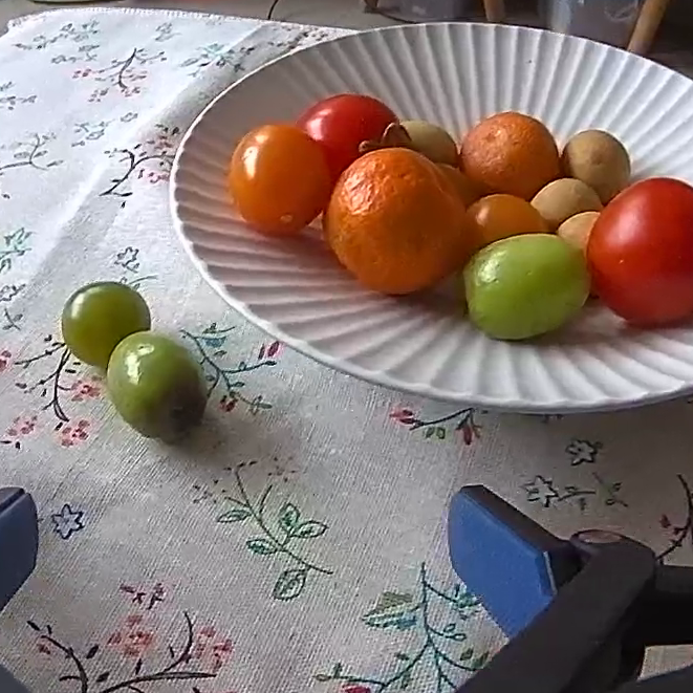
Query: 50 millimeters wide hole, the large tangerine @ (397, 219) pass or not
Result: Yes
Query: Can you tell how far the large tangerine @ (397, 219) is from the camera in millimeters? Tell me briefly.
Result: The estimated depth of the large tangerine @ (397, 219) from the camera is 203 millimeters.
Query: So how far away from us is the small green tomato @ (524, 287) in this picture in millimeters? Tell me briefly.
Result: The z-distance from the camera to the small green tomato @ (524, 287) is 191 millimeters.
